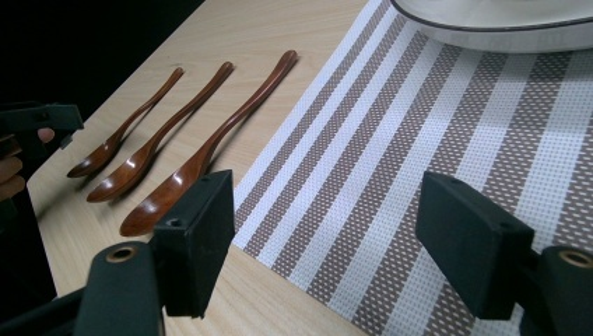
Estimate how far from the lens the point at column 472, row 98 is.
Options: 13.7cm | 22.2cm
13.7cm
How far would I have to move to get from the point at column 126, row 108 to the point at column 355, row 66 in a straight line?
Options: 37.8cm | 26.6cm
37.8cm
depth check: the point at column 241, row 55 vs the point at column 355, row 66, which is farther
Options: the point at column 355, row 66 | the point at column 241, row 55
the point at column 241, row 55
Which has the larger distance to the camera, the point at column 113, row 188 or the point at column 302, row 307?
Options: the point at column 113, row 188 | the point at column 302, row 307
the point at column 113, row 188
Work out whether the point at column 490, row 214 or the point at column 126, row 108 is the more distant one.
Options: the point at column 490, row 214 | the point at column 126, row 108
the point at column 126, row 108
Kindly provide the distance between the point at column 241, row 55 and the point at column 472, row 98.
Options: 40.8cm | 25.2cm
25.2cm
